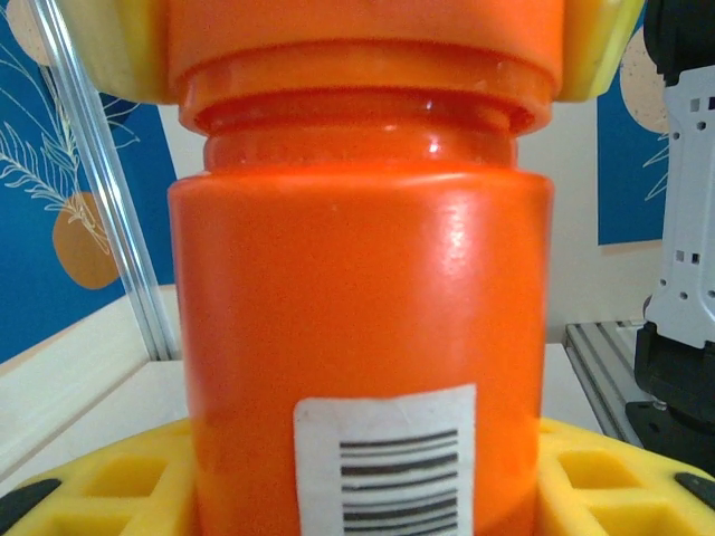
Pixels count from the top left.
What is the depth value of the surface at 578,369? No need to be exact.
roughly 57 centimeters

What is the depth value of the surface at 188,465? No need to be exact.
roughly 7 centimeters

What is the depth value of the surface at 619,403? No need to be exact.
roughly 49 centimeters

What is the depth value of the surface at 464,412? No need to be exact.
roughly 5 centimeters

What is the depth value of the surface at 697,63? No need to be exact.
roughly 28 centimeters

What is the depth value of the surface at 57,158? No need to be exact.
roughly 68 centimeters

